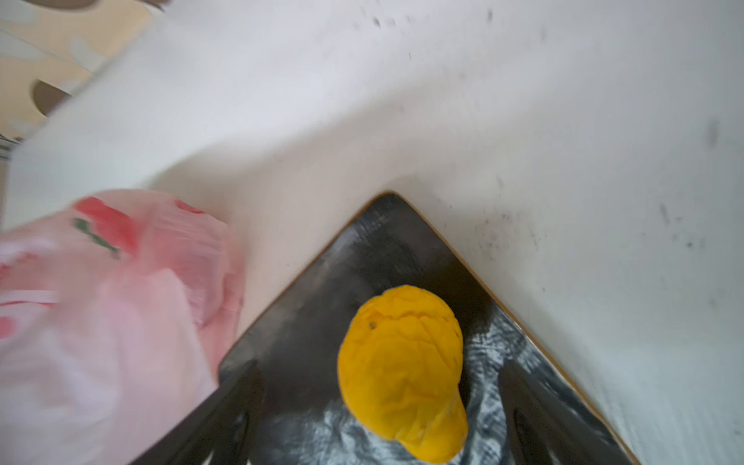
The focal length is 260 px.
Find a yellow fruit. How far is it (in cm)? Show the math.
Location: (401, 347)
Opposite edges: (338, 379), (461, 372)
Apparent span = √((461 − 338)² + (379 − 372)²) = 123 px
Actual span ≈ 5.6 cm
Depth = focal length × actual span ÷ apparent span = 260 × 5.6 ÷ 123 = 11.8 cm
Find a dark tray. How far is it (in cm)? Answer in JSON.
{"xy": [386, 252], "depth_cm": 17.1}
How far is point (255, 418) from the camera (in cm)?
9.1
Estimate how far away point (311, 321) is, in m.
0.19
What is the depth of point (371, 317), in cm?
12.8
